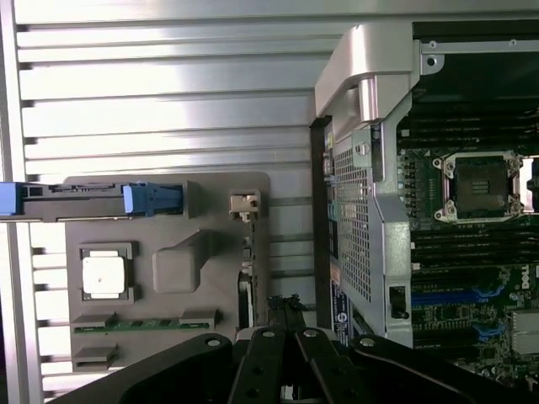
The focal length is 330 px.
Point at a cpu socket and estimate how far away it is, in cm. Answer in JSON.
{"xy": [480, 181], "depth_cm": 35.0}
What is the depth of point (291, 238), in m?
0.37
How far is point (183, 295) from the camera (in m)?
0.36
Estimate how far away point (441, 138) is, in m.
0.35
